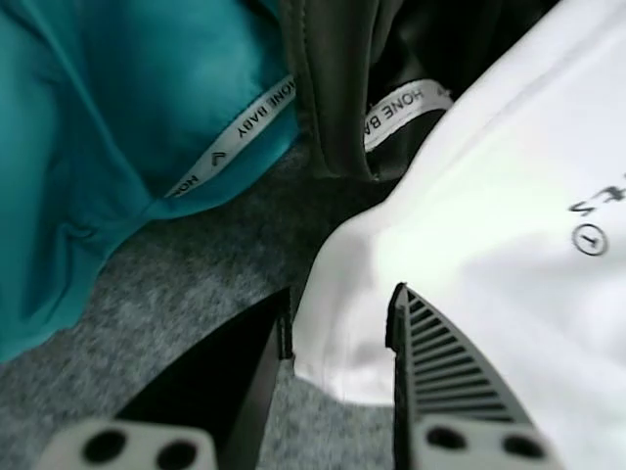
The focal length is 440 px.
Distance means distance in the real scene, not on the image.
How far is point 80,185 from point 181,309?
0.168 ft

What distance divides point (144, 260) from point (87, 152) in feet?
0.131

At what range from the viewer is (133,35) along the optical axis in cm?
14.5

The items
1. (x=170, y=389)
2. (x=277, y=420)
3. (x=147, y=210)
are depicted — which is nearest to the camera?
(x=170, y=389)

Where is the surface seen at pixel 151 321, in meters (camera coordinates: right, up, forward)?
(-0.055, -0.029, 0.152)

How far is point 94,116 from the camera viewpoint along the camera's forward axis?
0.432 feet

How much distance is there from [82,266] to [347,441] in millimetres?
104

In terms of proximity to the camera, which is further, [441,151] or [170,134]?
[170,134]

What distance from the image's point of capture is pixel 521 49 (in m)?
0.105

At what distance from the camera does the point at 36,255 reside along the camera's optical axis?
0.398ft

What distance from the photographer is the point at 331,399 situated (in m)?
0.153

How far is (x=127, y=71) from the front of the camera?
14.5 centimetres

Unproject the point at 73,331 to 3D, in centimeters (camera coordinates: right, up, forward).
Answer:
(-8.1, -3.2, 15.0)

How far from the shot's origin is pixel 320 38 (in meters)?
0.110

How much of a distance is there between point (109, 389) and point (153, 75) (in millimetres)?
106

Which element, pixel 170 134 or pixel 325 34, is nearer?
pixel 325 34

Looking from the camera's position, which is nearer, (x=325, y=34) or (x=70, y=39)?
(x=325, y=34)

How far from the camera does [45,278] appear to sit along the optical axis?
4.83 inches

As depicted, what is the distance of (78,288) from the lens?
0.128 meters

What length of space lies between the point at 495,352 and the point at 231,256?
0.303 feet

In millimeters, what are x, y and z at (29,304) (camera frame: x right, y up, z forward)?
(-75, -18, 118)

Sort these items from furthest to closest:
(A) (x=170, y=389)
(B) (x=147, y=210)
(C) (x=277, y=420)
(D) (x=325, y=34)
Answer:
(C) (x=277, y=420) > (B) (x=147, y=210) > (D) (x=325, y=34) > (A) (x=170, y=389)
